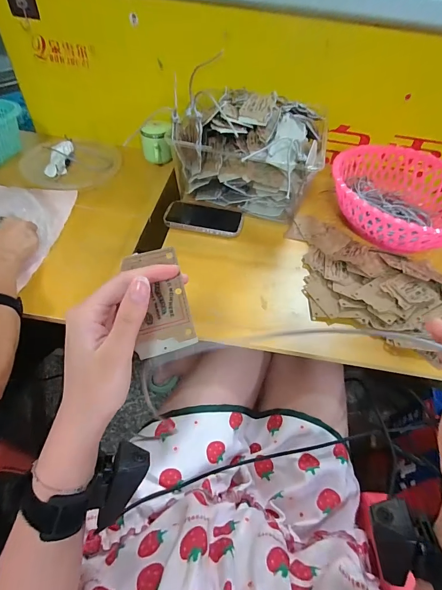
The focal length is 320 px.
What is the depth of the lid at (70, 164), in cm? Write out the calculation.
Endpoints: (19, 162), (119, 167)
Actual span ≈ 26.2 cm
Apparent span = sqrt((119 - 19)^2 + (167 - 162)^2) = 100 px
Distance = focal length * actual span / apparent span = 320 * 26.2 / 100 = 83.8 cm
